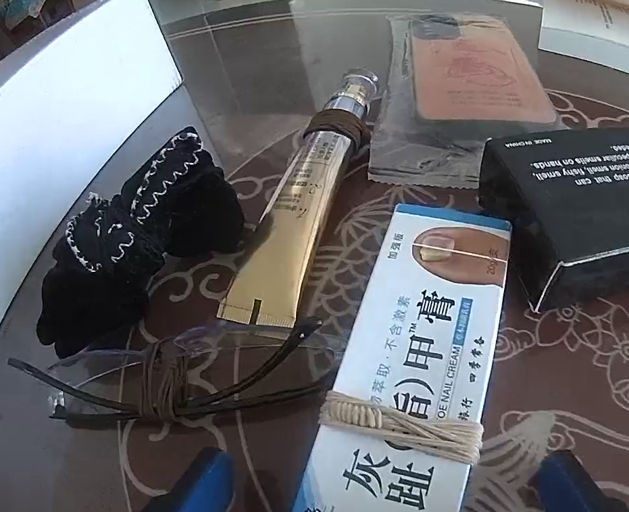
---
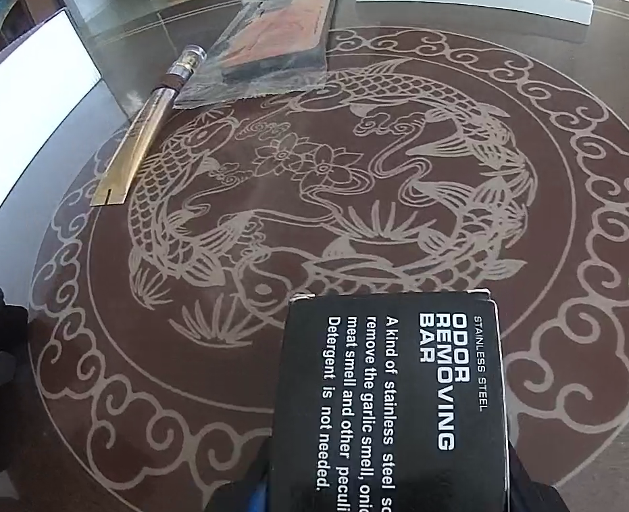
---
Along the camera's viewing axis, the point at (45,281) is 0.218 m out.
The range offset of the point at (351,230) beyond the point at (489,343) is 0.075 m.
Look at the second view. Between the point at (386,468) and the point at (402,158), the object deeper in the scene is the point at (402,158).
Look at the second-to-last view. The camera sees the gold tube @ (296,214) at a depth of 0.168 m.
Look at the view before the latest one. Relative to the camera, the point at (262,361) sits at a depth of 0.144 m.
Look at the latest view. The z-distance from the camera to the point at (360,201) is 0.183 m.
